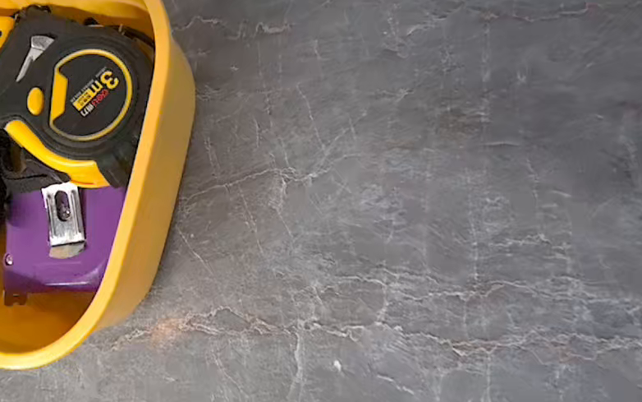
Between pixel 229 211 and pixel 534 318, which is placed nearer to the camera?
pixel 534 318

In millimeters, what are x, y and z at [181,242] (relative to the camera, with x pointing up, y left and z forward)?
(-18, 67, 258)

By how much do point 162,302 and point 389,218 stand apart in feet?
0.357

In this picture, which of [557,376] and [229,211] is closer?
[557,376]

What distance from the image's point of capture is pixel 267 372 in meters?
0.246

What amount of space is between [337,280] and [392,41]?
10.0 centimetres

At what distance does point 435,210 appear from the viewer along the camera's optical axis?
245 millimetres

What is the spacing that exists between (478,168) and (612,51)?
6.2cm

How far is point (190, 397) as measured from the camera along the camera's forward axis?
0.815 ft

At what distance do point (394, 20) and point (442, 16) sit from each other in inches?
0.74

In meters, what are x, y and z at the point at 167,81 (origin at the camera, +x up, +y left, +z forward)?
(0.044, 0.060, 0.207)

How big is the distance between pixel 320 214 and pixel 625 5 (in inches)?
5.32

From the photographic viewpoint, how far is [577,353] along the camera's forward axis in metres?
0.233

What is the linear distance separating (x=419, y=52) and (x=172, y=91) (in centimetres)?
10.7

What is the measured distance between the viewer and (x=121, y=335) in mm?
256

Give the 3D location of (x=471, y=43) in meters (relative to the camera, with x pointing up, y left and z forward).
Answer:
(0.061, -0.058, 0.252)

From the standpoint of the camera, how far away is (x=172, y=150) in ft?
0.766

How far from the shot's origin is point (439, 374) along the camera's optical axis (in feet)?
0.779

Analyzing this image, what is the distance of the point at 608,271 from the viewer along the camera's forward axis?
9.26 inches

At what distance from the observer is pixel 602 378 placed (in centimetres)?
23.1
